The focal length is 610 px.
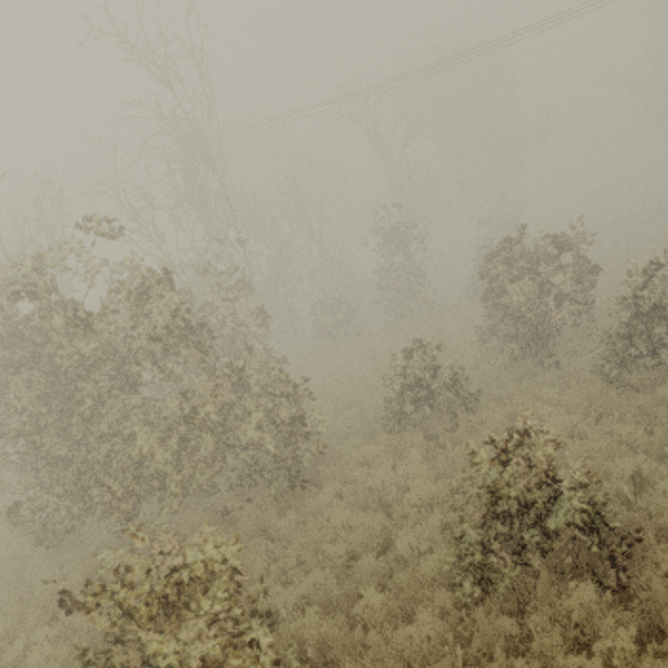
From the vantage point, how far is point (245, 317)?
16.9m

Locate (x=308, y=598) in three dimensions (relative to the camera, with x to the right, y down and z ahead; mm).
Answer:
(-410, 3910, 9189)

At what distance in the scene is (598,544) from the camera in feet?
24.2

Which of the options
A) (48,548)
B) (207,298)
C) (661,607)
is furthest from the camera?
(207,298)

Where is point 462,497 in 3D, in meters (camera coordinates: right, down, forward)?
(1.64, 2.10, 8.08)

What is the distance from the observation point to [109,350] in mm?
10918

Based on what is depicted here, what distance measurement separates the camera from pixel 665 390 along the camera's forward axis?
11701 mm

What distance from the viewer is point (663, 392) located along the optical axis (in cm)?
1173

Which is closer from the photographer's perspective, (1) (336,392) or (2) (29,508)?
(2) (29,508)

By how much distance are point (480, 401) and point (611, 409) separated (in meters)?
3.45

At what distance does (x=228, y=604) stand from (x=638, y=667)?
418 centimetres

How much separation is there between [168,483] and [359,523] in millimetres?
3413

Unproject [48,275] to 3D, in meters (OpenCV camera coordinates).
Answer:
(-4.49, -0.92, 9.33)

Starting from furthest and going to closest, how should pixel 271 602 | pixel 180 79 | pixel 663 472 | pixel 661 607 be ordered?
pixel 180 79 → pixel 663 472 → pixel 271 602 → pixel 661 607

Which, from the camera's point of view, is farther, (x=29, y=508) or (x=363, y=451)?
(x=363, y=451)

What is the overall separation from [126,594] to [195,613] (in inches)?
29.6

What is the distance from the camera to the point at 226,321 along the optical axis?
1691 centimetres

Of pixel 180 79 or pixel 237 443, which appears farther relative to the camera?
pixel 180 79

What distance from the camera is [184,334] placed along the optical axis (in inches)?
445

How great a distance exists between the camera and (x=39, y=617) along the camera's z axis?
10346mm
